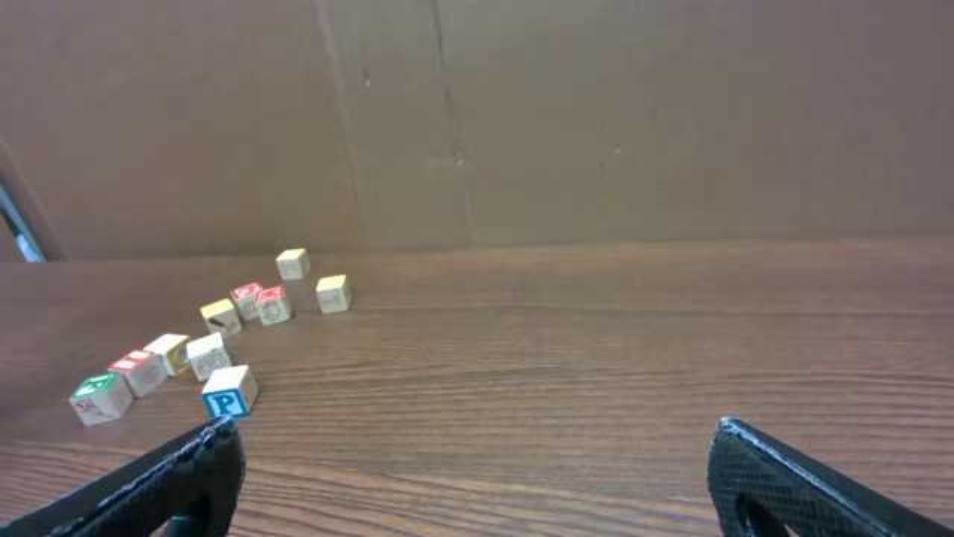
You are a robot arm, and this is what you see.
[request] As seen in the frame, on which horizontal side of the pale block seen at (206, 352) are the fingertips?
[reply] right
[request] With the gripper camera fixed, should the whitish block seen at (100, 400) be shifted right or left to centre it horizontally?
[reply] right
